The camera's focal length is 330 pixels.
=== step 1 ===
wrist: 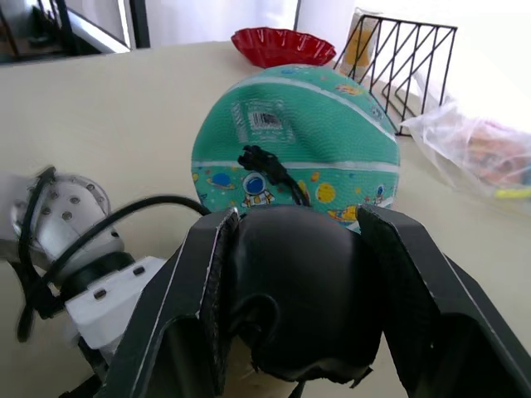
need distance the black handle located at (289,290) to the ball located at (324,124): 0.162 meters
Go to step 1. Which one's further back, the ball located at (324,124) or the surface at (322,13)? The surface at (322,13)
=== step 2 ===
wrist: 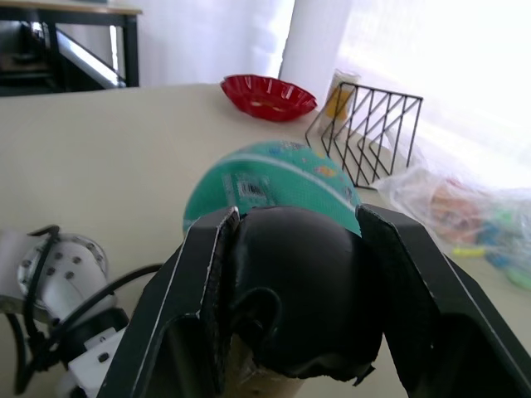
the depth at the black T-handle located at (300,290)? 0.065 meters
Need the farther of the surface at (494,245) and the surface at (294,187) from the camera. The surface at (494,245)
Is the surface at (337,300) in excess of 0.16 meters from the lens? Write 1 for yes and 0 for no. 0
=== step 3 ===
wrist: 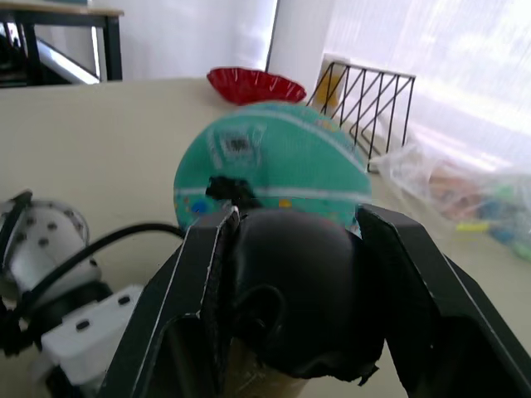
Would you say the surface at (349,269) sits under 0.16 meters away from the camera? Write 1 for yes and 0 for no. 1
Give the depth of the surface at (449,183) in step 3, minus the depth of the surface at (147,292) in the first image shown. 0.468 meters
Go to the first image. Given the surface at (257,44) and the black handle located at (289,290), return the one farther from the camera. The surface at (257,44)
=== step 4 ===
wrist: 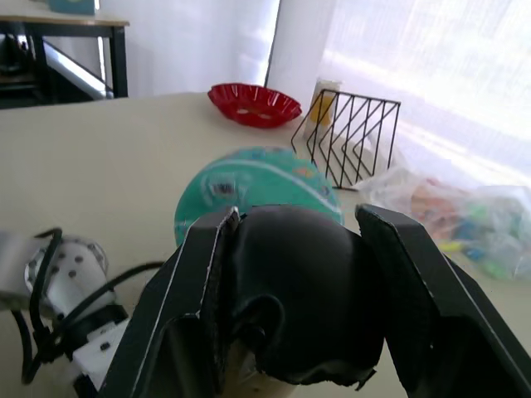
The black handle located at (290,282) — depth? 0.066 meters
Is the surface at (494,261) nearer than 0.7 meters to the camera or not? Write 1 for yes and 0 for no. 1
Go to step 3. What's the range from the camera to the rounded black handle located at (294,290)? 0.066 meters
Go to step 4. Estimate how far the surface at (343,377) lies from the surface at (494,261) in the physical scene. 0.529 meters
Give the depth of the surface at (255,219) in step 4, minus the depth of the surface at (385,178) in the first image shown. -0.147 meters
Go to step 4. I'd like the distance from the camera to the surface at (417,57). 0.760 meters
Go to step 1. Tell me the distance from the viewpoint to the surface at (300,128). 0.226 meters
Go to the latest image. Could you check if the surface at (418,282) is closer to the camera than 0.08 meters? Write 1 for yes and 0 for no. 1
